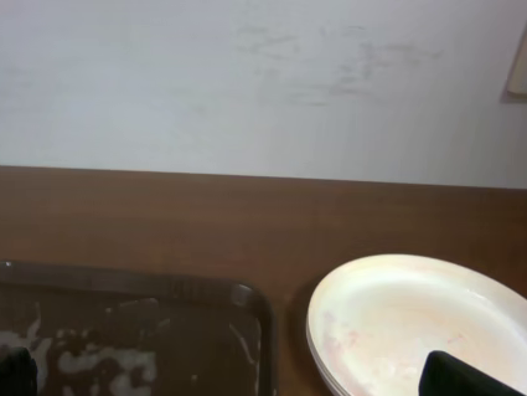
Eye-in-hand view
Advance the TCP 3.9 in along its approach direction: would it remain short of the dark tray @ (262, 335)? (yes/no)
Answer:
yes
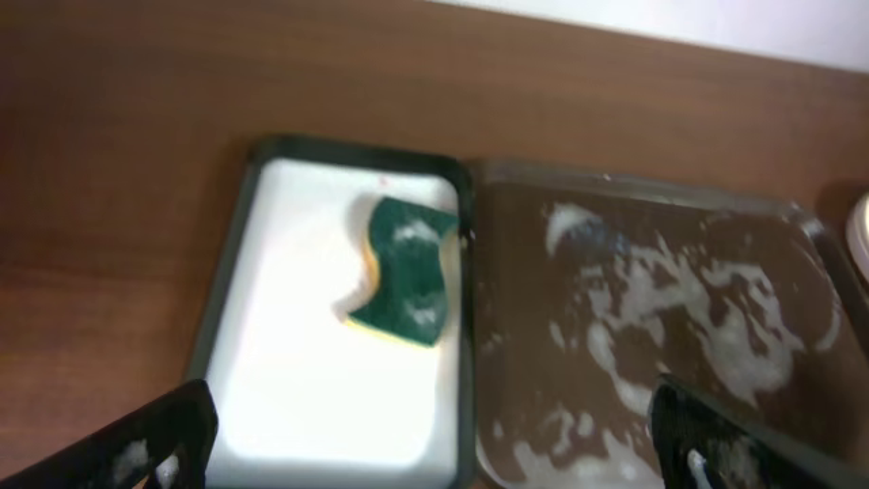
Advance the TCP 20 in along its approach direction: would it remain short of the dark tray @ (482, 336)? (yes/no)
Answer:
no
